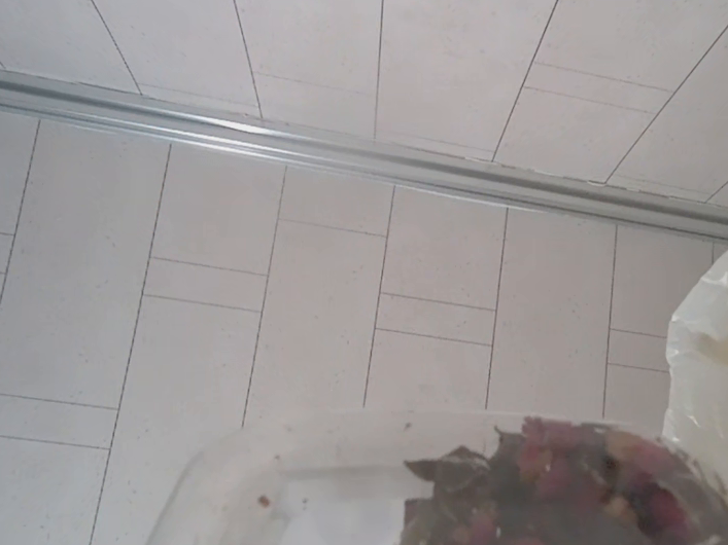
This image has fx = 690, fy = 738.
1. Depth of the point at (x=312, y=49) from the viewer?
around 24.4 in
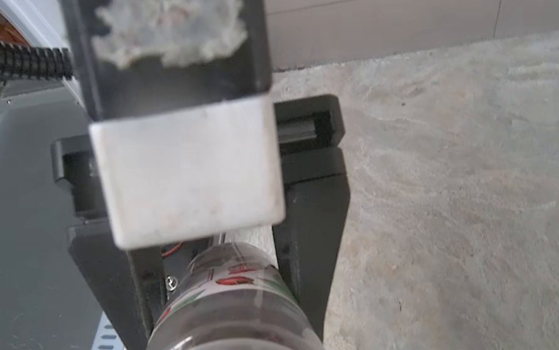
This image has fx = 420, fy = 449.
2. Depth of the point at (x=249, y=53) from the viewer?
around 2.7 in
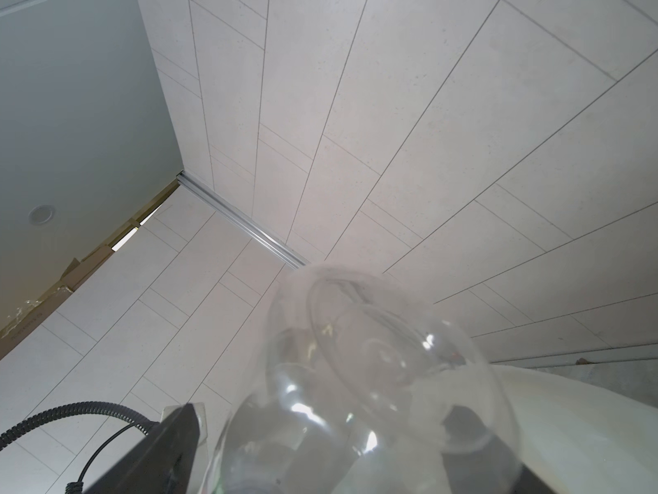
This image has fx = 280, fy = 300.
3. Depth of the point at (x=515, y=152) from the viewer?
around 13.7 in
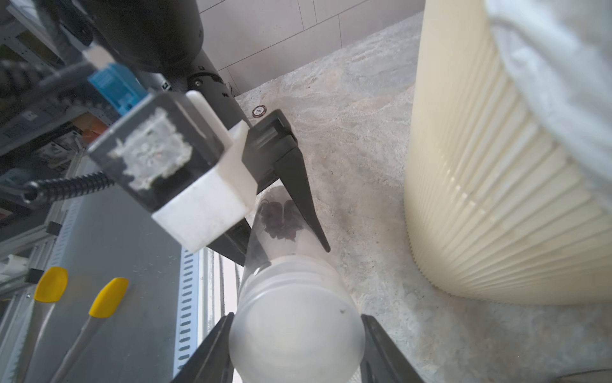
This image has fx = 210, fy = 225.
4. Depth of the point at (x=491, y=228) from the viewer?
around 4.6 in
